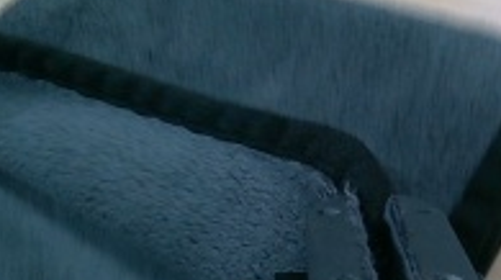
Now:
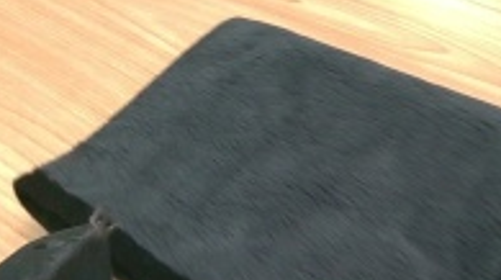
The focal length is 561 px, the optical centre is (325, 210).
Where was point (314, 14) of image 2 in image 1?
out of view
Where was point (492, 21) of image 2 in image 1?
out of view
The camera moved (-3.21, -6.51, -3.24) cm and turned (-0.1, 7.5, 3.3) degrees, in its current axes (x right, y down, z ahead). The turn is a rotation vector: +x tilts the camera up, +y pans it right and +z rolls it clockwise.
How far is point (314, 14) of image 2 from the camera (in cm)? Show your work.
In image 1: out of view, so can't triangulate
Depth by eye ≈ 33.0 cm
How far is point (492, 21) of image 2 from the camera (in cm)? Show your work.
In image 1: out of view, so can't triangulate
Depth by eye ≈ 31.4 cm
